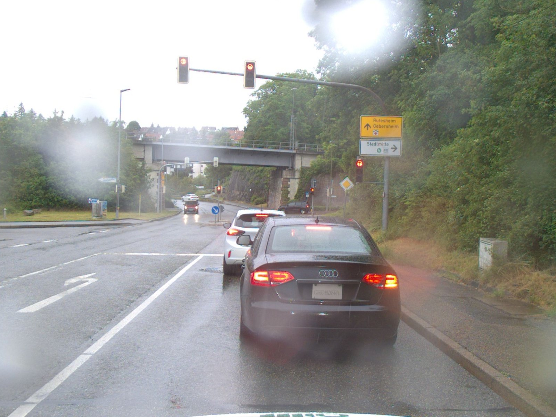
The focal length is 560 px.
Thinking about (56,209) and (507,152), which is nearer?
(507,152)

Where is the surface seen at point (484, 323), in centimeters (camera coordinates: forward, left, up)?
(727, -267, -141)

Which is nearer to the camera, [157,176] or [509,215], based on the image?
[509,215]

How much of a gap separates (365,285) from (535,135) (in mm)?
7026

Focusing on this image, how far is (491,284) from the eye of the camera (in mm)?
10919

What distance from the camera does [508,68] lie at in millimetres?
13539

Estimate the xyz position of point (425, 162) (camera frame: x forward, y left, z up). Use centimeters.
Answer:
(1912, -504, 150)

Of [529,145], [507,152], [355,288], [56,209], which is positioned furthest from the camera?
[56,209]

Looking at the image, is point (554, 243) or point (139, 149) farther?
point (139, 149)

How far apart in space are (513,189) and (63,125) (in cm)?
6536

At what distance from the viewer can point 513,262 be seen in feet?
36.1

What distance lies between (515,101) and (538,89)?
0.51 m

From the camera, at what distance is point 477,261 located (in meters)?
12.4

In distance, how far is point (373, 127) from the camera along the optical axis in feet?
69.7

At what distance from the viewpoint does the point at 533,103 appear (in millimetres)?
11277

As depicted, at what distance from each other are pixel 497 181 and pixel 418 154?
895cm

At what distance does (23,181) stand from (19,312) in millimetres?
55367

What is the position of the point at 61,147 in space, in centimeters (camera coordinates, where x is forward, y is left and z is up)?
(6610, 2554, 686)

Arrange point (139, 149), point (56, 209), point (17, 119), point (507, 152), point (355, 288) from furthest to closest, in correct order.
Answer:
1. point (139, 149)
2. point (17, 119)
3. point (56, 209)
4. point (507, 152)
5. point (355, 288)

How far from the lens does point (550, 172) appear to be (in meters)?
10.4

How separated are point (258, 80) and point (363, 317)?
53.5ft

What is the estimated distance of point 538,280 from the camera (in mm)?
10135

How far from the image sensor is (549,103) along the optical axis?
10.6m
